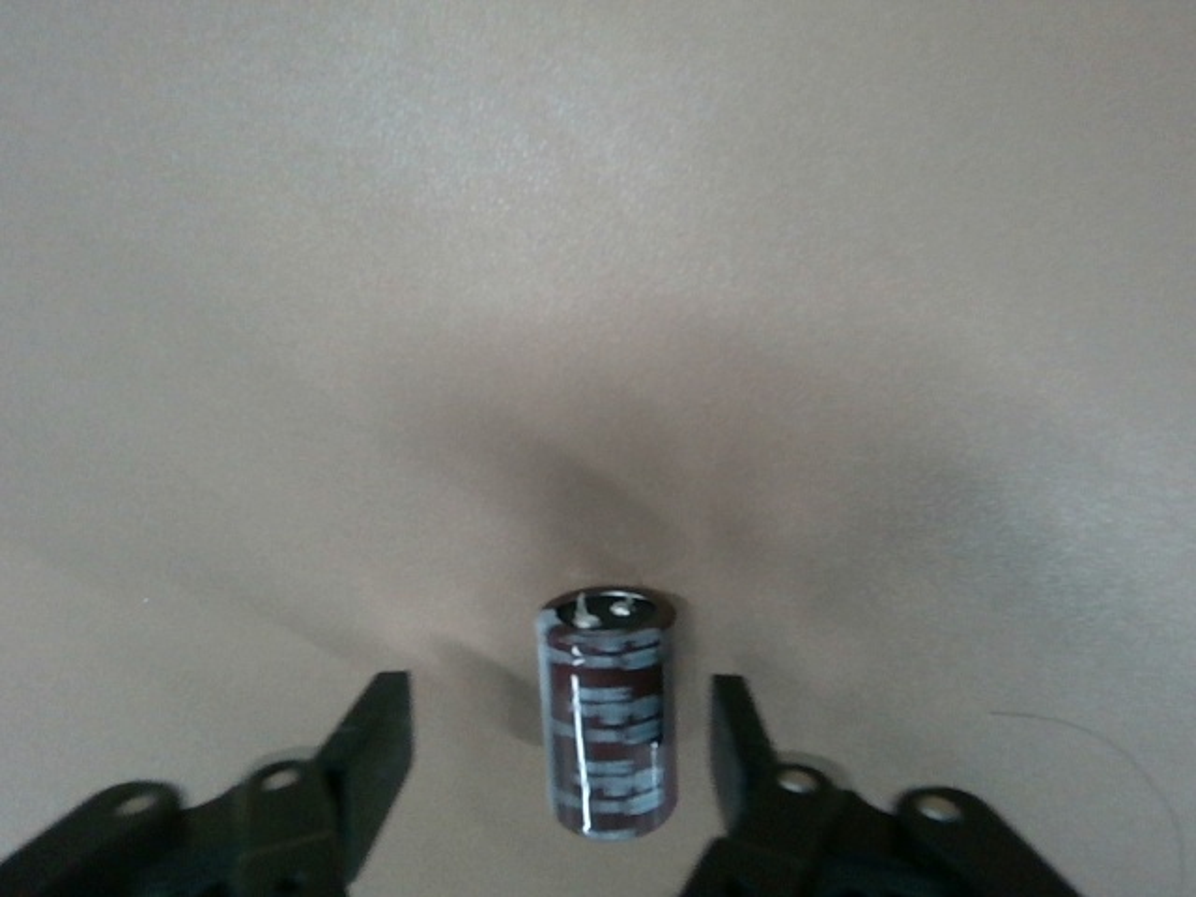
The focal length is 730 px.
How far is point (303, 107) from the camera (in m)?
0.16
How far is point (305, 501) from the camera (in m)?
0.17
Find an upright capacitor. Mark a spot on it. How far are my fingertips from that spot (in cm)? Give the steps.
Where the fingertips would meet: at (558, 730), depth: about 16.4 cm
Upright capacitor: at (610, 709), depth: about 14.8 cm
Forward = object depth - fingertip depth = 14.8 - 16.4 = -1.6 cm
Right of the fingertips: about 1.2 cm
Down from the fingertips: about -1.0 cm
Total distance = sqrt(forward^2 + right^2 + down^2) = sqrt((-1.6)^2 + 1.2^2 + (-1.0)^2) = 2.2 cm
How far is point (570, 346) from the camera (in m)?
0.16
